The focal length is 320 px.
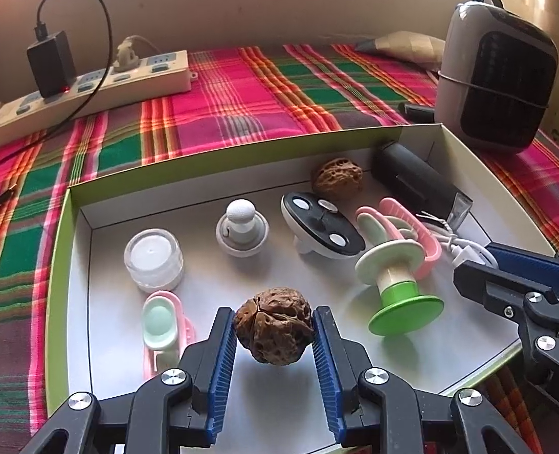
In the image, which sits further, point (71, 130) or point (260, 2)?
point (260, 2)

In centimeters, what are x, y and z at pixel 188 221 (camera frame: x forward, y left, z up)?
(16.8, 5.0, 0.3)

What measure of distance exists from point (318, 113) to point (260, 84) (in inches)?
3.40

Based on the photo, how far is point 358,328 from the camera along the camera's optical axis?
13.3 centimetres

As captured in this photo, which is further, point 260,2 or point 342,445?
point 260,2

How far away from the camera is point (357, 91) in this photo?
302mm

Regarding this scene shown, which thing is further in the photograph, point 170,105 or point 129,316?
point 170,105

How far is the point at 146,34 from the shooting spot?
361mm

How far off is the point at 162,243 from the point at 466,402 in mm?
132

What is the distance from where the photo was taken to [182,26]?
369mm

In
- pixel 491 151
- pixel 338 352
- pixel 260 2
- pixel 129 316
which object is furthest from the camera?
pixel 260 2

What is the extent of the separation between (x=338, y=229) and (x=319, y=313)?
5.4 cm

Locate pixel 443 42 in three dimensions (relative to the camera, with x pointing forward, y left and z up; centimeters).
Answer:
(35.5, -23.8, 26.8)

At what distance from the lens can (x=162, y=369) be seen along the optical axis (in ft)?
0.32

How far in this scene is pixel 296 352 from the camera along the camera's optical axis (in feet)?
0.33

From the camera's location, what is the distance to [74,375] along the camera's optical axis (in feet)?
0.32

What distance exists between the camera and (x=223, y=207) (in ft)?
0.58

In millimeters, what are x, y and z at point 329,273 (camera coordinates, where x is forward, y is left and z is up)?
(152, -24, -23)

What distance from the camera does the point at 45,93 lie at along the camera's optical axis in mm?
247

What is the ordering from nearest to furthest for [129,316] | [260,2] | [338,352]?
[338,352] < [129,316] < [260,2]

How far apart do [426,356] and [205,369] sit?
0.10 metres

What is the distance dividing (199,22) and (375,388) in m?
0.47
